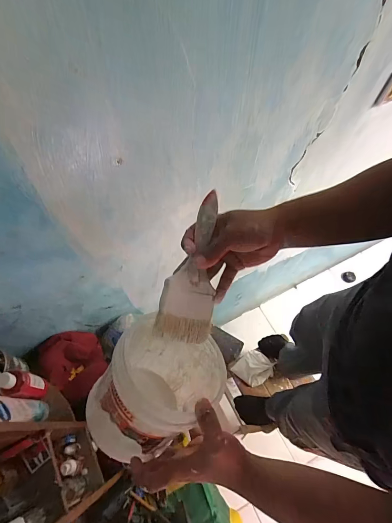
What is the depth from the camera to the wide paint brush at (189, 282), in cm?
35.5
